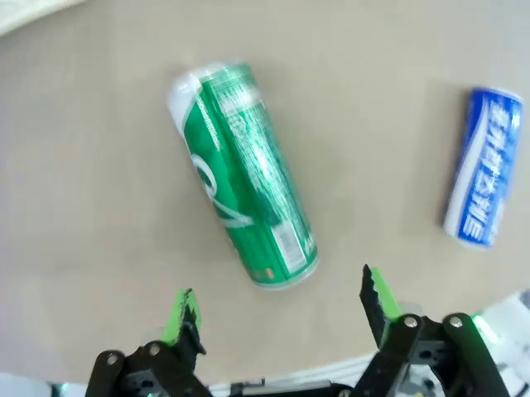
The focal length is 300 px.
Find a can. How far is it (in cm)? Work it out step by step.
Position in the image: (244, 174)
Edge pixels: (206, 191), (284, 160)
Apparent size = sqrt((284 - 206)**2 + (191 - 160)**2) = 84 px
Physical size ~ 4.7 cm
Depth = focal length * physical size / apparent size = 300 * 4.7 / 84 = 16.8 cm
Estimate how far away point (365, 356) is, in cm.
30.2
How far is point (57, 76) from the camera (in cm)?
16.4
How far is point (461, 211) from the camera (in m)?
0.217
